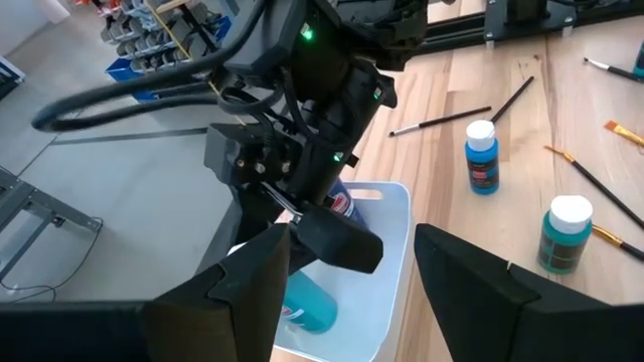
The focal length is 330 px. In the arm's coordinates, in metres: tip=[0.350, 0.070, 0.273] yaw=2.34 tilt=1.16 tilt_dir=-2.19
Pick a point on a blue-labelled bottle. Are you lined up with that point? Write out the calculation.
Blue-labelled bottle: pixel (342, 202)
Going straight down, the gripper lands: below the picture
Error right in the picture ~ -0.061 m
Error up in the picture ~ 0.173 m
Picture right, in the arm's axes = (cos(yaw), sin(yaw)) = (cos(2.34), sin(2.34)) = (-0.696, 0.718)
Picture up, in the arm's axes = (-sin(yaw), cos(yaw)) = (-0.718, -0.696)
Move = error right * picture right + error up * picture up = -0.061 * (-0.696, 0.718) + 0.173 * (-0.718, -0.696) = (-0.082, -0.164) m
Goal = tip + move = (0.350, 0.070) + (-0.082, -0.164) = (0.268, -0.094) m
Length of the move = sqrt((-0.082)**2 + (-0.164)**2) = 0.183 m
Lined up (within 0.02 m)? 0.183 >= 0.02, so no
